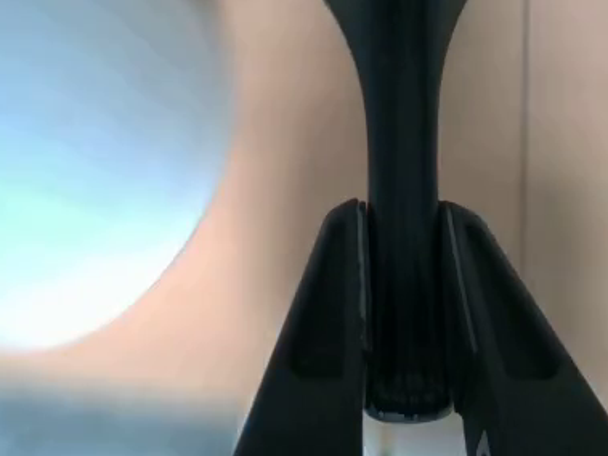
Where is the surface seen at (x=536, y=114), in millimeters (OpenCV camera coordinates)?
(77, -37, 166)

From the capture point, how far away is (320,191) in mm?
185

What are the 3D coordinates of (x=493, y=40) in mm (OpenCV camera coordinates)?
(66, -66, 178)

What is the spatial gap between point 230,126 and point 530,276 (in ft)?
0.389

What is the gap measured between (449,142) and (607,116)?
0.050 meters

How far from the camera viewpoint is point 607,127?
15.7 cm

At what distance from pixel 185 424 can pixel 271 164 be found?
0.096 m

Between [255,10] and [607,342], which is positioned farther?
[255,10]

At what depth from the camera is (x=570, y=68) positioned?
6.52 inches

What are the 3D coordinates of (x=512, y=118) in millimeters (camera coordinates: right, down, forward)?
(70, -37, 168)

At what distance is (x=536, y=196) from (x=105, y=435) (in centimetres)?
17.6

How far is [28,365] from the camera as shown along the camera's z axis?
0.217m

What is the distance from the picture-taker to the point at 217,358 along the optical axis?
0.610 ft

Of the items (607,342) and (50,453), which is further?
(50,453)

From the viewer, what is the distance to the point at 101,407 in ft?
0.666

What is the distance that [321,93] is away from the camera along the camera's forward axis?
0.191 metres

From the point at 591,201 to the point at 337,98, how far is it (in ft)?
0.304

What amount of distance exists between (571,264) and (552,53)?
0.073 m

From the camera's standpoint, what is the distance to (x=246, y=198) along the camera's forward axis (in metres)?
0.193

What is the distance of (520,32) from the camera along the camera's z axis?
17.5cm
